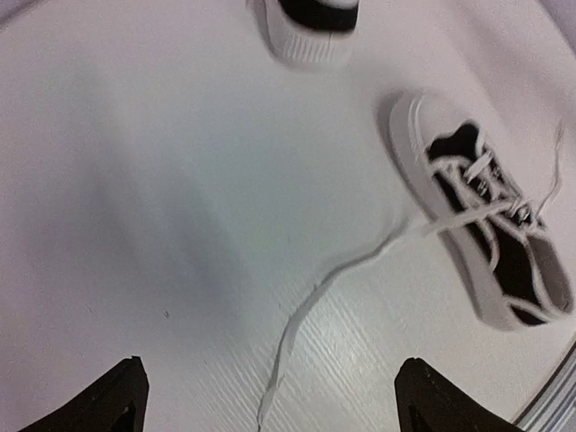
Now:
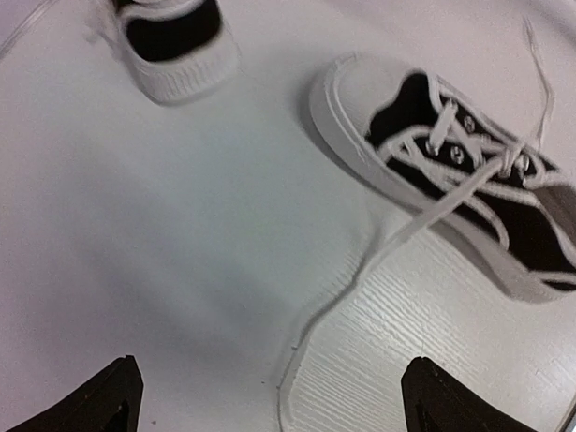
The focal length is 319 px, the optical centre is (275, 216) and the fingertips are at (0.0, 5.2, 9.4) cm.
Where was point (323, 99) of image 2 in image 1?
[405, 112]
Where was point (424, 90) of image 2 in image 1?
[474, 138]
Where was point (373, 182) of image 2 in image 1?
[414, 185]
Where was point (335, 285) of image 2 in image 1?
[361, 250]
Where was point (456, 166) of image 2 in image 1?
[479, 195]
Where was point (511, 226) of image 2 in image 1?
[503, 252]
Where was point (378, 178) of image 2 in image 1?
[421, 183]
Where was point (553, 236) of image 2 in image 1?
[530, 271]
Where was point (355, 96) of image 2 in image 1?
[428, 120]
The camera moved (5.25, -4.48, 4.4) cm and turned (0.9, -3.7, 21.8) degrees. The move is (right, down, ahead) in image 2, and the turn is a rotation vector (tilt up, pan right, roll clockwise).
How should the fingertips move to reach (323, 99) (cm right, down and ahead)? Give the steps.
In image 1: (405, 112)
Lens distortion: too large to triangulate
Depth by eye ≈ 18.7 cm
Right of the camera ≈ 2.9 cm
Down from the camera ≈ -7.2 cm
From the fingertips = (right, down, depth) - fingertips = (2.9, -7.2, 18.7) - (0.0, 5.2, 9.4) = (2.9, -12.4, 9.3) cm
Between the fingers? no
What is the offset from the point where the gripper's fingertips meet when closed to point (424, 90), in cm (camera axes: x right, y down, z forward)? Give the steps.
In image 1: (474, 138)
Lens distortion: too large to triangulate
Depth by eye ≈ 18.2 cm
Right of the camera ≈ 9.7 cm
Down from the camera ≈ -8.2 cm
From the fingertips = (right, down, depth) - fingertips = (9.7, -8.2, 18.2) - (0.0, 5.2, 9.4) = (9.7, -13.4, 8.8) cm
Between the fingers? no
